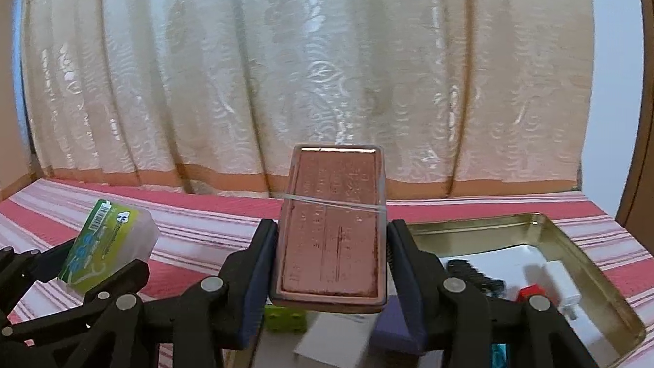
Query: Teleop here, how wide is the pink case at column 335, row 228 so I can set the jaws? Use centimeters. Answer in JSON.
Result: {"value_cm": 4.2}
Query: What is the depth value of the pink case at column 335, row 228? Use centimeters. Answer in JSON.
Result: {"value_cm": 11.1}
